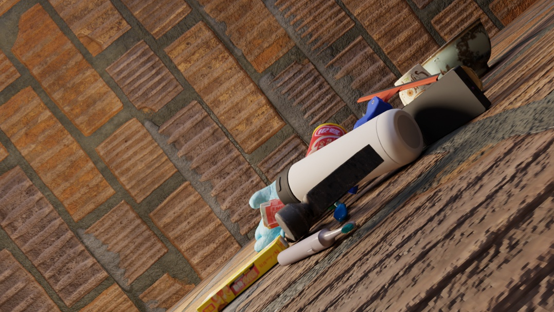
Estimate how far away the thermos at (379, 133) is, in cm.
64.2
